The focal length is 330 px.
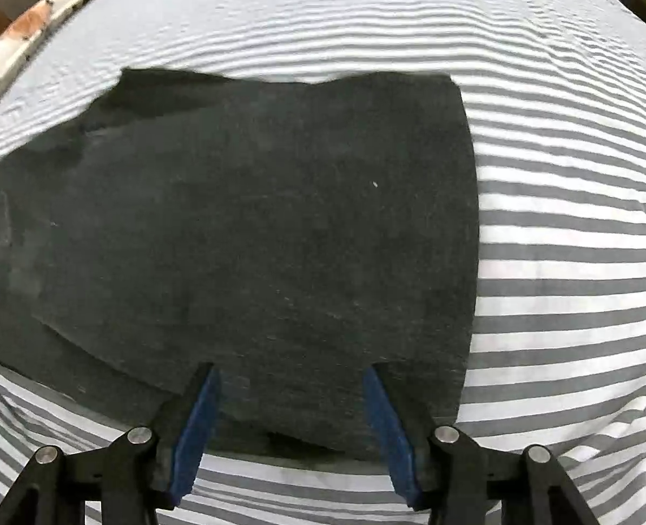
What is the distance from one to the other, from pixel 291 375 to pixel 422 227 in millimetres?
92

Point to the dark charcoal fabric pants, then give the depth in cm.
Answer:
[207, 242], 17.0 cm

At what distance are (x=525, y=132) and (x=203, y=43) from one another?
0.936ft

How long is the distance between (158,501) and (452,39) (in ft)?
1.093

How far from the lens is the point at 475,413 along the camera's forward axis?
133 millimetres

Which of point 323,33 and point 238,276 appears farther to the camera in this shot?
point 323,33

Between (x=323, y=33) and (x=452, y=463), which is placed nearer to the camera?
(x=452, y=463)

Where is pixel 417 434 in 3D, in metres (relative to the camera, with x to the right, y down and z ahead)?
(0.025, 0.043, 0.075)

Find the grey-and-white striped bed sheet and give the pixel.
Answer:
(591, 269)

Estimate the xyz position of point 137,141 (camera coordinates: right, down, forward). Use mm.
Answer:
(-134, -92, 206)

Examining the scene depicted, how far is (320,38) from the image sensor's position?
0.234 meters

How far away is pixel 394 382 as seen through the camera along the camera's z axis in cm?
10.0

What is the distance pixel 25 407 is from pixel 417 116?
0.328 metres

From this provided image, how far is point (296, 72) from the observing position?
0.217m

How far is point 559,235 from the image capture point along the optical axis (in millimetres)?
152

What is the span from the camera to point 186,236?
0.172m

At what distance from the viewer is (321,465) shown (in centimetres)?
13.5

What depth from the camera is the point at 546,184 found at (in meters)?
0.162
